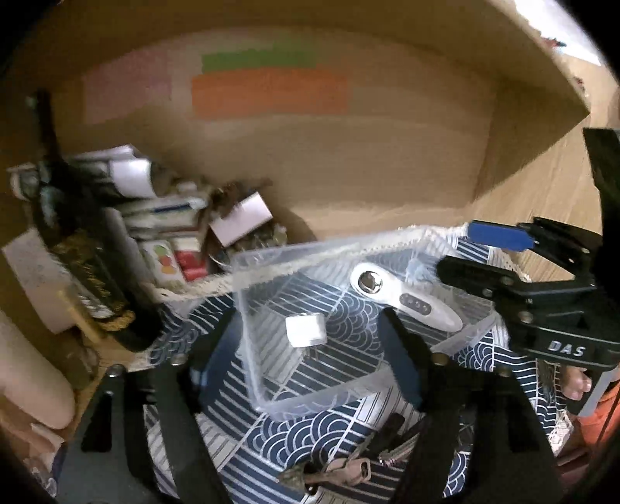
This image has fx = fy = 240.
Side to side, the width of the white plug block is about 37 millimetres.
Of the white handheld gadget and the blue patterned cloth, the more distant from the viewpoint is the white handheld gadget.
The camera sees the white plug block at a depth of 213 millimetres.
